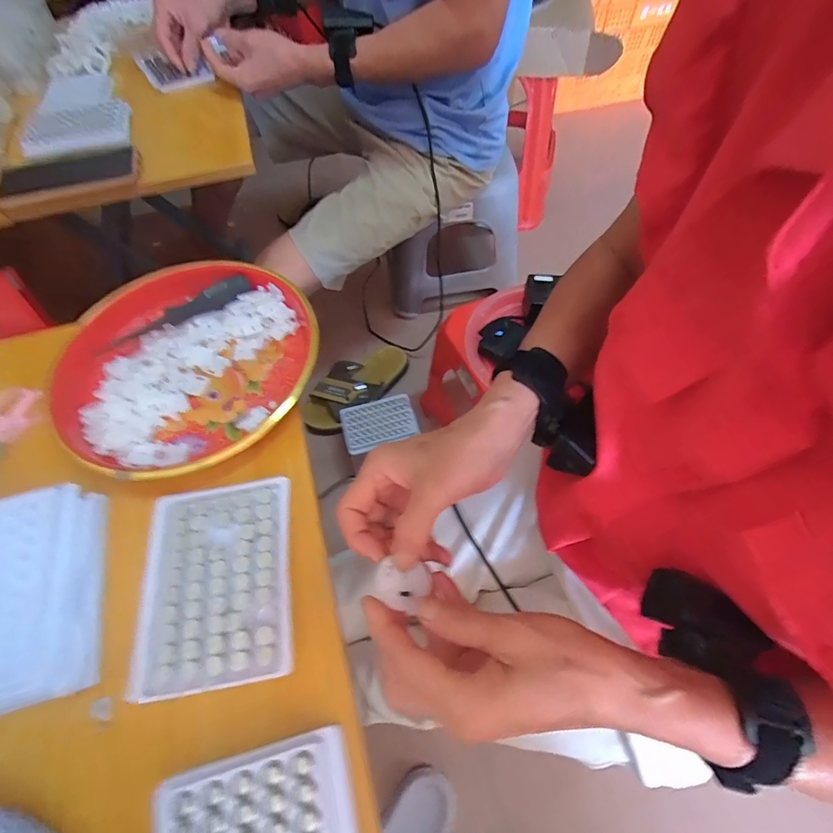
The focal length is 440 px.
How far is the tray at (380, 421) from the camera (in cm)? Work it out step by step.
Edges: (342, 434), (416, 414)
True size ~ 14.0 cm
Size in the image = sqrt((416 - 342)**2 + (434 - 414)**2) = 77 px
Distance from the camera = focal length * true size / size in the image = 440 * 14.0 / 77 = 80.0 cm
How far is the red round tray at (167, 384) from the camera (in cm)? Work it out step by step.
Edges: (51, 374), (312, 374)
True size ~ 22.5 cm
Size in the image = 312 - 51 = 261 px
Distance from the camera = focal length * true size / size in the image = 440 * 22.5 / 261 = 37.9 cm
